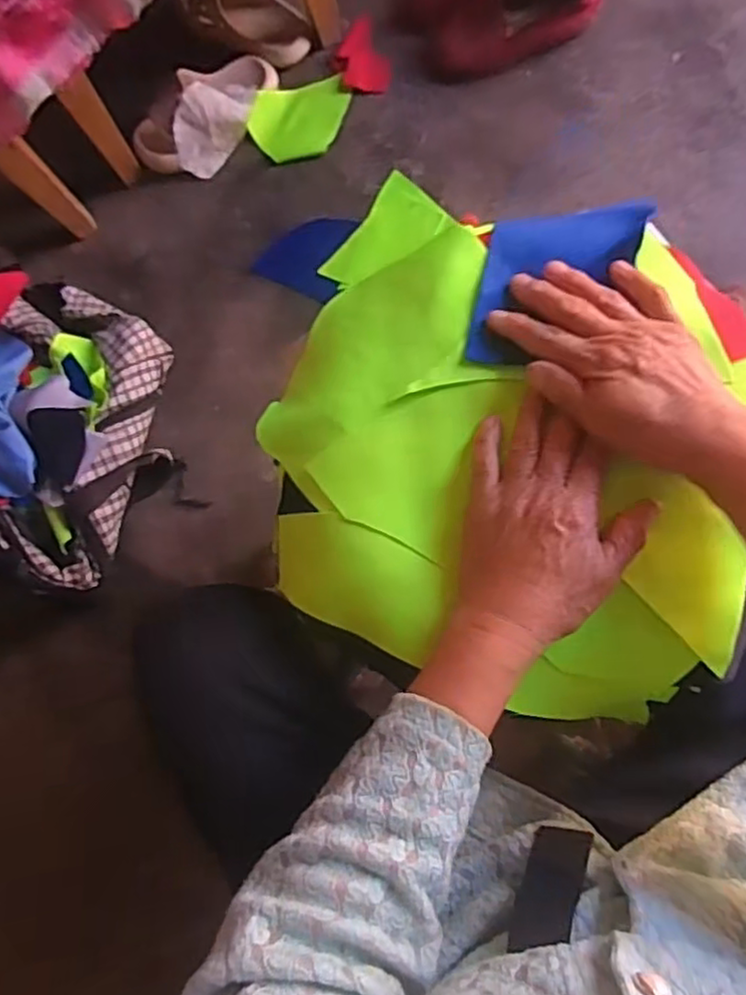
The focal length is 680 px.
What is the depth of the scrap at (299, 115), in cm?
99.1
